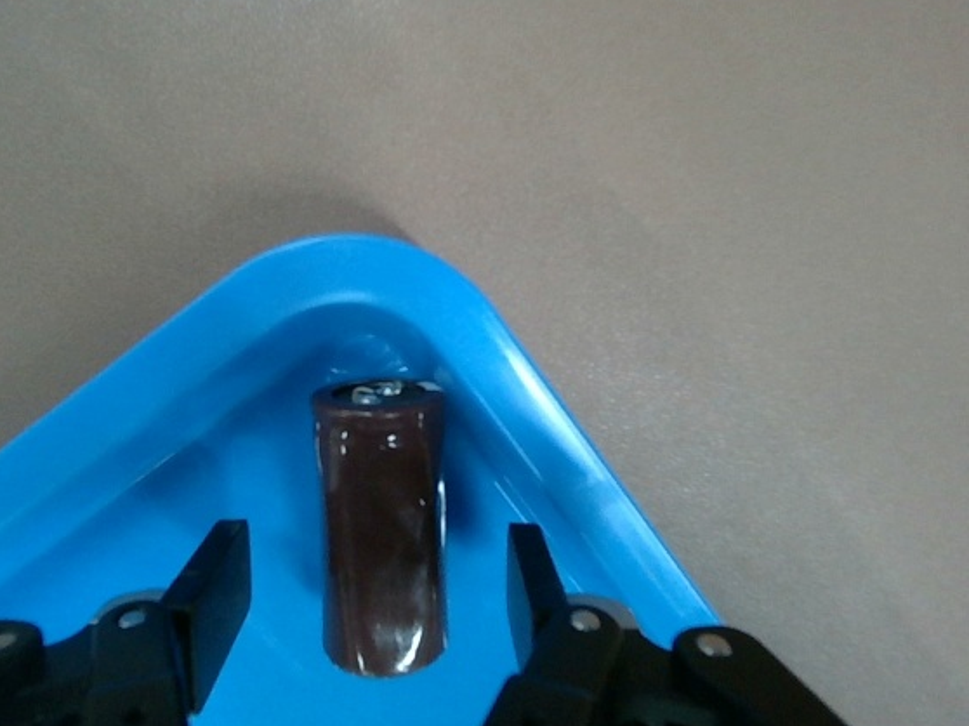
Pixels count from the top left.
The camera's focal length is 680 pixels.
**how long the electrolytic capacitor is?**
~6.2 cm.

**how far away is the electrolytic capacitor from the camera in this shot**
~13.2 cm.

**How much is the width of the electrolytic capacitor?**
~2.4 cm.

